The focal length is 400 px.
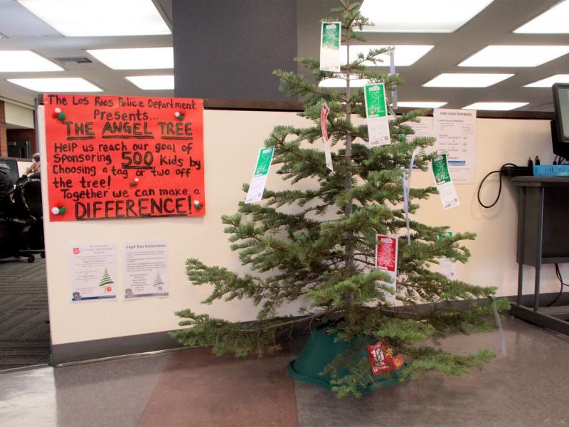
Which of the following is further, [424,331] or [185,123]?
[185,123]

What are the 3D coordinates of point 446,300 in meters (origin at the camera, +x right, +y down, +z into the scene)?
(0.49, 0.27, 1.21)

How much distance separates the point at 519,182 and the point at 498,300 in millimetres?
990

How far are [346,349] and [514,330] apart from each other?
105cm

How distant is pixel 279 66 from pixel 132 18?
239 cm

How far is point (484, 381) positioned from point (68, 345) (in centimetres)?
158

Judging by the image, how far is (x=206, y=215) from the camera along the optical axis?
1.69 meters

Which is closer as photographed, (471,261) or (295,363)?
(295,363)

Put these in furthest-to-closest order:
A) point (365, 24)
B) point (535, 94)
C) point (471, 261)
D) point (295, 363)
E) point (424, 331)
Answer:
1. point (535, 94)
2. point (471, 261)
3. point (295, 363)
4. point (365, 24)
5. point (424, 331)

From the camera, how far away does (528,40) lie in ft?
15.4

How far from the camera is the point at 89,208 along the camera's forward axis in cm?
155

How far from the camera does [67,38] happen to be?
455 cm

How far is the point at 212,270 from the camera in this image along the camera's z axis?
4.12 ft

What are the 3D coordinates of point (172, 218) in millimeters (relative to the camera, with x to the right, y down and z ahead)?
(-464, 22, 1647)

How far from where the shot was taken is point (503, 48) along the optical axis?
4.97m

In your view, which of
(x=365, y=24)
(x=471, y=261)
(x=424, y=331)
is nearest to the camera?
(x=424, y=331)

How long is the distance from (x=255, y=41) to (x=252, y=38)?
0.07 ft

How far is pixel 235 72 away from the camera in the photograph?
2299 mm

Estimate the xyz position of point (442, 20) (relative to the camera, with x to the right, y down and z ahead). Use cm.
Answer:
(164, -201, 411)

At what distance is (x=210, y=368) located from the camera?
60.4 inches

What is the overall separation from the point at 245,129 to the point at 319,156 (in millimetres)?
601

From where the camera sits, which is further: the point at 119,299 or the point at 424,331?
the point at 119,299

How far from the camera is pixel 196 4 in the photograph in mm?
2307
